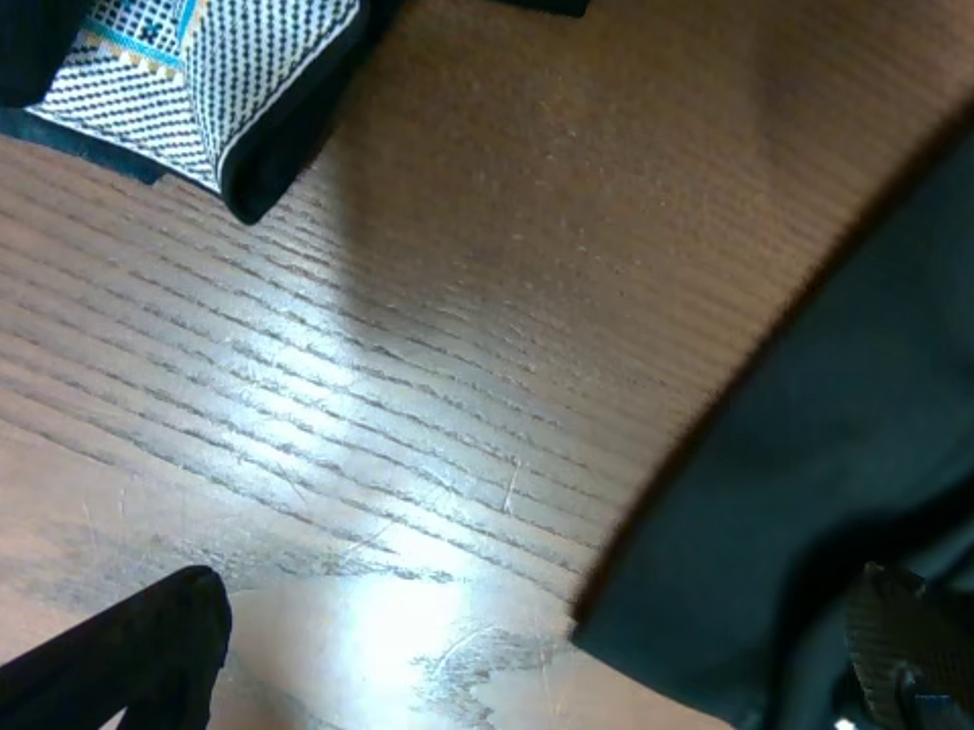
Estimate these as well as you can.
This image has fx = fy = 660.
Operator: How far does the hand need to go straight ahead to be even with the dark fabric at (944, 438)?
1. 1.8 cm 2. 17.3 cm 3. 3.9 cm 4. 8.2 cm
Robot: 4.
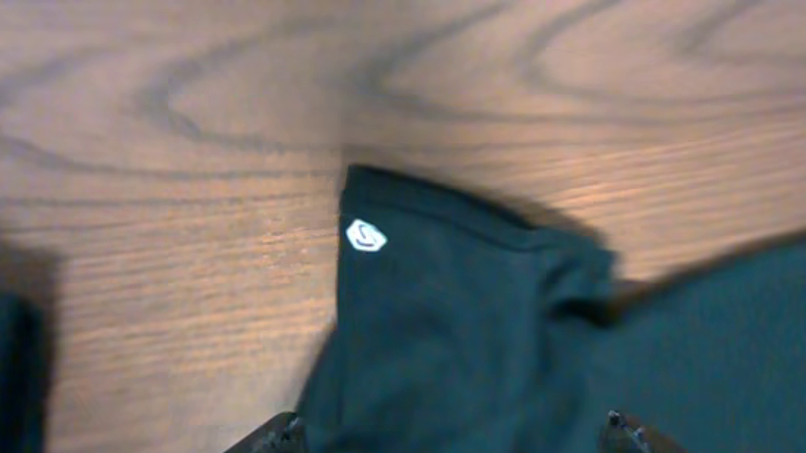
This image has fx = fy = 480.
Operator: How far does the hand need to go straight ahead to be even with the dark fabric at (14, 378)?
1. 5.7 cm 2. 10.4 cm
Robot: 2.
